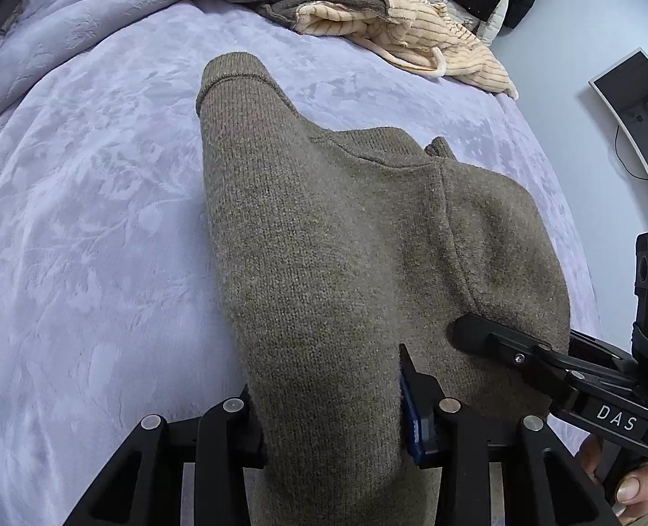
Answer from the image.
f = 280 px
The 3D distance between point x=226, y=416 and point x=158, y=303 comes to 13 centimetres.
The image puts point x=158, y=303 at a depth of 16 centimetres.
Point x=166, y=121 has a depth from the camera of 20 centimetres.
